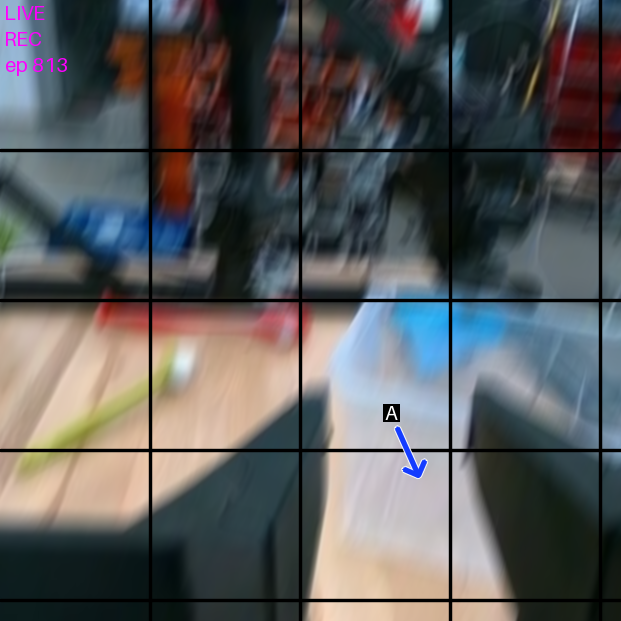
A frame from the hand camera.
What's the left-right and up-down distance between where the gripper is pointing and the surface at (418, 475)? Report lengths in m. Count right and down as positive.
[+0.041, +0.176]
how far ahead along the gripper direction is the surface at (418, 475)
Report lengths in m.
0.214
